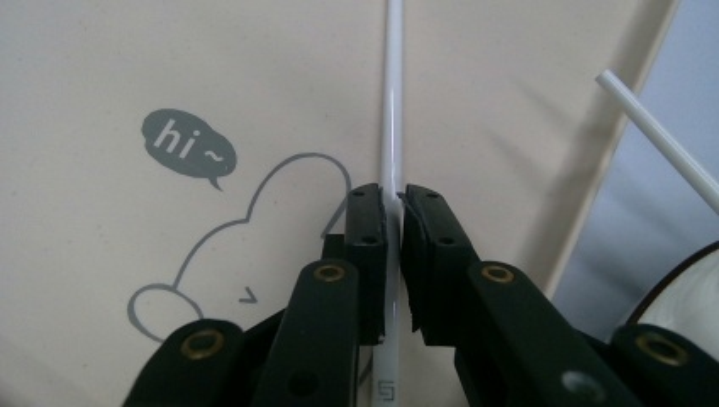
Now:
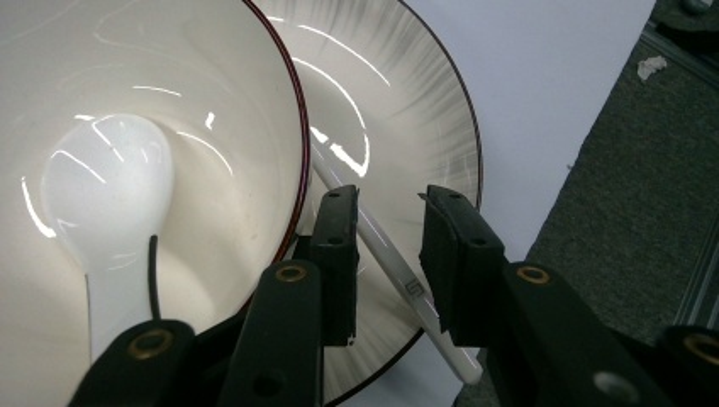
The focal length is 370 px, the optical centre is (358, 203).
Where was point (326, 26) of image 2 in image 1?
out of view
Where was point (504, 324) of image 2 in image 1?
on the gripper
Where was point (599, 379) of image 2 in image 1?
on the gripper
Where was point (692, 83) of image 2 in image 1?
out of view
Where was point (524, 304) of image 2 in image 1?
on the gripper
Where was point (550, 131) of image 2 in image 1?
out of view
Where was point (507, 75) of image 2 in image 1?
out of view
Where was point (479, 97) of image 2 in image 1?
out of view
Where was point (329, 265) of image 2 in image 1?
on the gripper
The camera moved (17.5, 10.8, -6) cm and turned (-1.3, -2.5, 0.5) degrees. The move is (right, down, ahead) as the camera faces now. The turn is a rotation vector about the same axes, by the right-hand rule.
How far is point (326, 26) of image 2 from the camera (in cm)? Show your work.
Same point in image 1: out of view, so can't triangulate
Depth by eye ≈ 16.2 cm
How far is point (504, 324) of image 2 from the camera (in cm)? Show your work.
Same point in image 1: it moves with the camera, so can't triangulate
Depth by eye ≈ 6.8 cm
